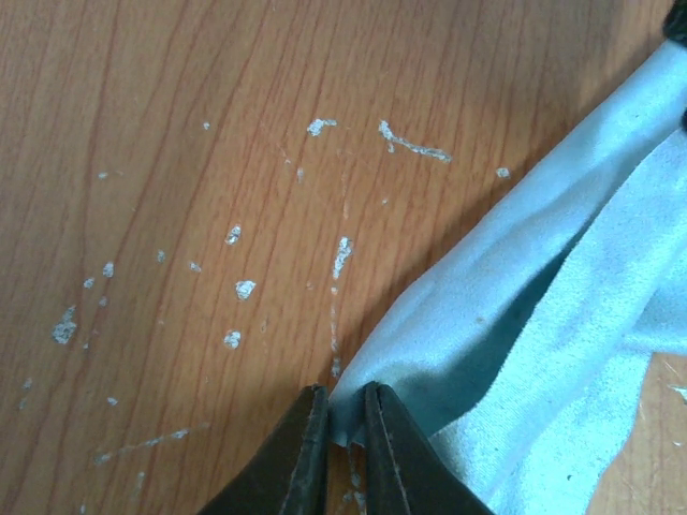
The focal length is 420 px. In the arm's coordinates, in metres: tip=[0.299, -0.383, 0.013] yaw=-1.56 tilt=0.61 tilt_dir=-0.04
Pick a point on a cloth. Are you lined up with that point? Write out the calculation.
Cloth: at (537, 322)
Going straight down, the gripper lands at: (345, 412)
Offset right in the picture ≈ 0.039 m
Offset up in the picture ≈ 0.020 m
Picture right, in the arm's axes = (cos(yaw), sin(yaw)) = (cos(-1.56), sin(-1.56)) = (0.011, -1.000)
Picture up, in the arm's axes = (-sin(yaw), cos(yaw)) = (1.000, 0.011)
Move = offset right * picture right + offset up * picture up = 0.039 * (0.011, -1.000) + 0.020 * (1.000, 0.011) = (0.020, -0.039) m
Target = tip + move = (0.299, -0.383) + (0.020, -0.039) = (0.319, -0.422) m
Distance to move = sqrt(0.020^2 + (-0.039)^2) = 0.044 m
Lined up (within 0.02 m)? 0.044 >= 0.02, so no
